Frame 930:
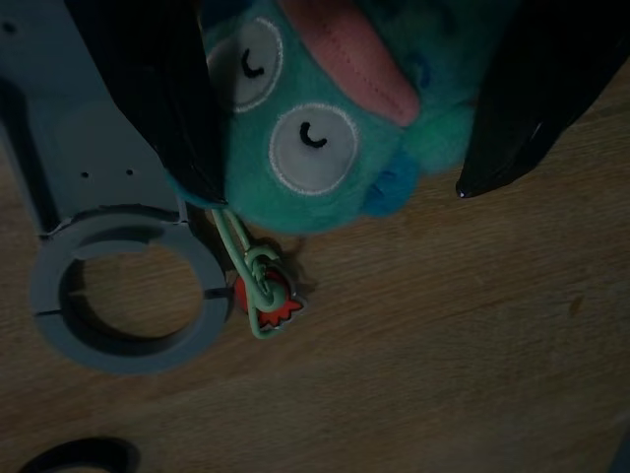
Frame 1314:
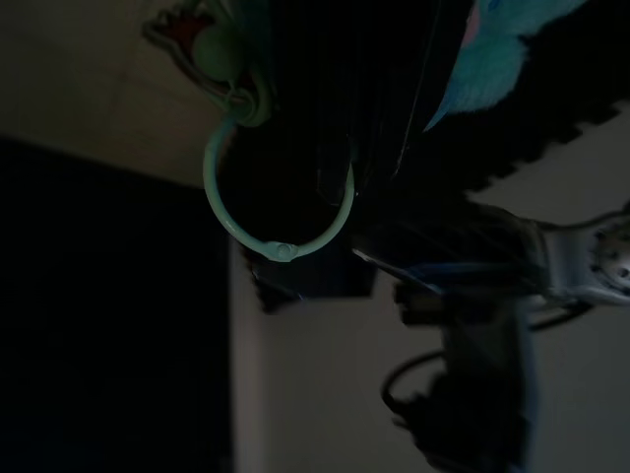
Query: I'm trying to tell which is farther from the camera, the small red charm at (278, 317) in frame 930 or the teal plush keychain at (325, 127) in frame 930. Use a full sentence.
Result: Of the small red charm at (278, 317) in frame 930 and the teal plush keychain at (325, 127) in frame 930, the camera is farther from the small red charm.
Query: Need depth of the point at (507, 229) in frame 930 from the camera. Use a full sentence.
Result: The camera sees the point at (507, 229) in frame 930 at a depth of 268 millimeters.
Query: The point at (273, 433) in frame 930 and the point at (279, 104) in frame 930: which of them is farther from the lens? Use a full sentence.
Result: Of the pair the point at (273, 433) in frame 930 and the point at (279, 104) in frame 930, the one farther out is the point at (273, 433) in frame 930.
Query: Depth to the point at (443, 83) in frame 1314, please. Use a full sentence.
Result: Along the camera's viewing axis, the point at (443, 83) in frame 1314 is 70 millimeters out.
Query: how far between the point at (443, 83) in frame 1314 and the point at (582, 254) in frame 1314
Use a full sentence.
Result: The segment joining the point at (443, 83) in frame 1314 and the point at (582, 254) in frame 1314 has a length of 216 millimeters.
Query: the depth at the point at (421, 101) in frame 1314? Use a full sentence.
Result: Along the camera's viewing axis, the point at (421, 101) in frame 1314 is 72 millimeters out.
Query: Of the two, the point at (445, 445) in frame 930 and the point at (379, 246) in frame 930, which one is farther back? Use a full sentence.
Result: Between the point at (379, 246) in frame 930 and the point at (445, 445) in frame 930, the one that lies farther from the camera is the point at (445, 445) in frame 930.
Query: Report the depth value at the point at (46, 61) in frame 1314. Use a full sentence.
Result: Measured from the camera, the point at (46, 61) in frame 1314 is 846 millimeters away.
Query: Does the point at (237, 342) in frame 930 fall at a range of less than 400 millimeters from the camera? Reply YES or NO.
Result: YES
